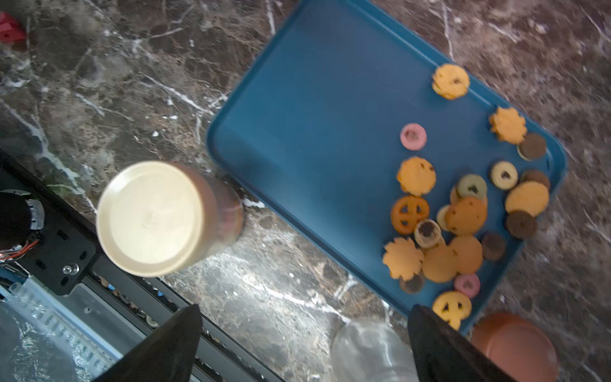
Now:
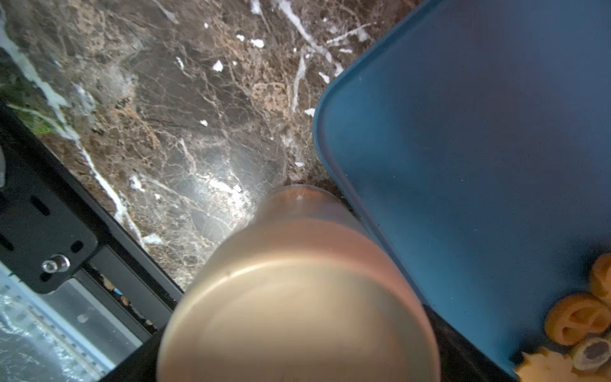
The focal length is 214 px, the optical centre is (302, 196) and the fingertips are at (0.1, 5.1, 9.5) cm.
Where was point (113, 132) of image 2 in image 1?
[103, 183]
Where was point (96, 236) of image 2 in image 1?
[94, 245]
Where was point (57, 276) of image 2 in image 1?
[71, 280]
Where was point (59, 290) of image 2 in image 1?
[71, 293]
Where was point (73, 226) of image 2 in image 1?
[81, 242]
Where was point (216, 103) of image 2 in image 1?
[157, 152]
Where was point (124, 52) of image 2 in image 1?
[107, 141]
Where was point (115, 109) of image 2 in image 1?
[104, 171]
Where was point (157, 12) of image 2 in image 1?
[122, 118]
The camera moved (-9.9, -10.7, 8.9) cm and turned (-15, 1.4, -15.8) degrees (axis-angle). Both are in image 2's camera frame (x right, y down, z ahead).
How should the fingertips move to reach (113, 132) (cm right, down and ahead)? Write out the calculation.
Match in image 1: (103, 183)
Lens distortion: small
With the camera's turn undone = (103, 183) rotated by (15, -1.4, 15.8) degrees = (95, 62)
Shift in y = 62 − 132 = -70 px
Pixels from centre = 62 − 196 = -134 px
Depth = (focal length × move down − pixels from centre × move ahead) ÷ shift = (214 × (-10.7) − (-134) × 8.9) ÷ (-70) = (-2289.8 − (-1192.6)) ÷ (-70) = -1097.2 ÷ (-70) = 15.7 cm
Right of the camera ≈ -13.9 cm
Down from the camera ≈ -4.4 cm
Offset = (right, down, depth) − fingertips = (-13.9, -4.4, 15.7) − (0.1, 5.1, 9.5) = (-14.0, -9.5, 6.2) cm
Between the fingers? no
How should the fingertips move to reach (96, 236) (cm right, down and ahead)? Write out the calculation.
Match in image 1: (94, 245)
Lens distortion: small
With the camera's turn undone = (94, 245) rotated by (15, -1.4, 15.8) degrees = (84, 128)
Shift in y = 128 − 236 = -108 px
Pixels from centre = 128 − 196 = -68 px
Depth = (focal length × move down − pixels from centre × move ahead) ÷ shift = (214 × (-10.7) − (-68) × 8.9) ÷ (-108) = (-2289.8 − (-605.2)) ÷ (-108) = -1684.6 ÷ (-108) = 15.6 cm
Right of the camera ≈ -15.1 cm
Down from the camera ≈ 2.7 cm
Offset = (right, down, depth) − fingertips = (-15.1, 2.7, 15.6) − (0.1, 5.1, 9.5) = (-15.2, -2.4, 6.1) cm
Between the fingers? no
